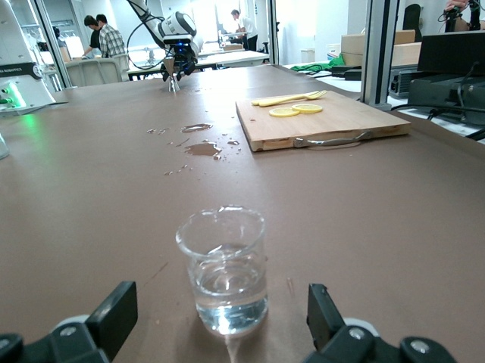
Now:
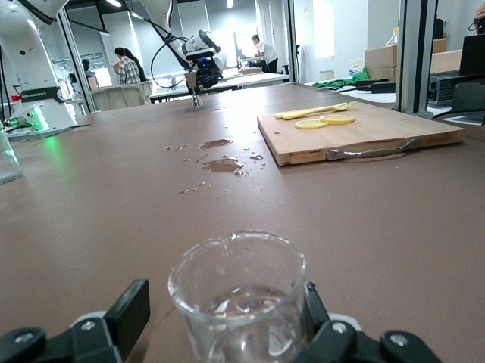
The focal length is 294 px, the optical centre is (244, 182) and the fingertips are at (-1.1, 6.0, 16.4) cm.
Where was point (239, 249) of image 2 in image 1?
[224, 218]
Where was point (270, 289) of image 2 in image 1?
[243, 245]
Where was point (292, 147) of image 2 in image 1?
[264, 135]
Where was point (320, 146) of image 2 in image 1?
[288, 134]
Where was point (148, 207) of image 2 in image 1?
[137, 187]
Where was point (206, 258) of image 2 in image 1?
[201, 223]
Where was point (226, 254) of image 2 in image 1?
[215, 221]
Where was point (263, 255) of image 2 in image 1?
[241, 223]
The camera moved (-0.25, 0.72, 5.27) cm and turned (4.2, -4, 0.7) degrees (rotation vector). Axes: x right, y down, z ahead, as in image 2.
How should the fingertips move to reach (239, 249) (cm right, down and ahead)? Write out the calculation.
In image 1: (224, 218)
Lens distortion: small
Corrected for the turn = (224, 218) rotated by (-4.2, 4, -0.7) degrees = (245, 240)
Disparity in y = 240 - 249 = -9 px, too small to triangulate
Depth ≈ 17.8 cm
Right of the camera = (x - centre x) * depth / focal length = (239 - 244) * 17.8 / 294 = -0.3 cm
Down from the camera = (y - centre y) * depth / focal length = (249 - 182) * 17.8 / 294 = 4.1 cm
From the fingertips = (right, down, depth) - fingertips = (-0.3, 4.1, 17.8) - (-1.1, 6.0, 16.4) = (0.8, -1.9, 1.4) cm
Between the fingers? no
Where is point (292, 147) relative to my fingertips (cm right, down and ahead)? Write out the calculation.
In image 1: (264, 135)
Lens distortion: small
Corrected for the turn = (264, 135) rotated by (-4.2, 4, -0.7) degrees = (284, 156)
Disparity in y = 156 - 147 = 9 px, too small to triangulate
Depth ≈ 38.2 cm
Right of the camera = (x - centre x) * depth / focal length = (292 - 244) * 38.2 / 294 = 6.2 cm
Down from the camera = (y - centre y) * depth / focal length = (147 - 182) * 38.2 / 294 = -4.5 cm
From the fingertips = (right, down, depth) - fingertips = (6.2, -4.5, 38.2) - (-1.1, 6.0, 16.4) = (7.3, -10.5, 21.8) cm
Between the fingers? no
